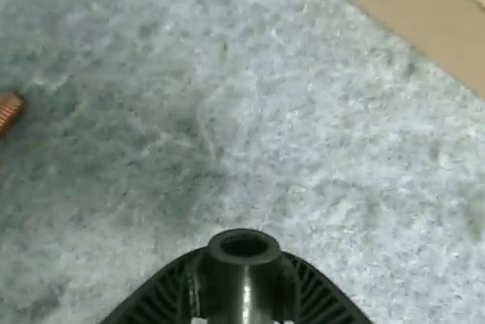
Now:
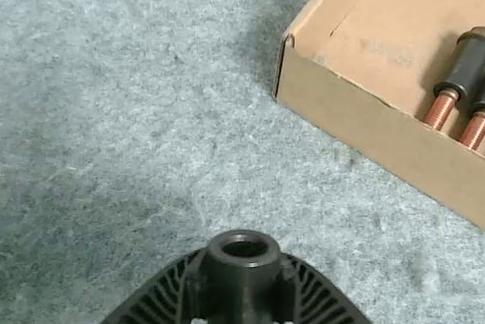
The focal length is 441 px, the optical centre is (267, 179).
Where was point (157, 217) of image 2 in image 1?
[155, 147]
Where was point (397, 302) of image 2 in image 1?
[446, 252]
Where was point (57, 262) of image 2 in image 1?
[42, 203]
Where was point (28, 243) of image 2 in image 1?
[5, 179]
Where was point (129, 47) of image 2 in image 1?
out of view
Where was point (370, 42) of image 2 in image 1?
out of view
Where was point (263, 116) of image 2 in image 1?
out of view
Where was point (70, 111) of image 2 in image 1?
out of view
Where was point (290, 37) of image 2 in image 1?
out of view
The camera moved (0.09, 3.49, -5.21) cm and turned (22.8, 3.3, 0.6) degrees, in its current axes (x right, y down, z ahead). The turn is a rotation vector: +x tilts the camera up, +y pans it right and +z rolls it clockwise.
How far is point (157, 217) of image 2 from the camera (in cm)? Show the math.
Match in image 1: (155, 147)
Lens distortion: small
With the camera's turn undone = (155, 147) rotated by (-22.8, -3.3, -0.6) degrees = (121, 330)
Disparity in y = 330 - 217 = 113 px
Pixels from centre = 330 - 179 = 151 px
Depth = (focal length × move down - pixels from centre × move ahead) / disparity = (441 × 3.49 - 151 × (-5.21)) / 113 = (1539.09 - (-786.71)) / 113 = 2325.8 / 113 = 20.6 cm
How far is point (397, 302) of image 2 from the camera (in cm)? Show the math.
Match in image 1: (446, 252)
Lens distortion: small
With the camera's turn undone = (446, 252) rotated by (-22.8, -3.3, -0.6) degrees = (445, 450)
Disparity in y = 450 - 302 = 148 px
Pixels from centre = 450 - 179 = 271 px
Depth = (focal length × move down - pixels from centre × move ahead) / disparity = (441 × 3.49 - 271 × (-5.21)) / 148 = (1539.09 - (-1411.91)) / 148 = 2951 / 148 = 19.9 cm
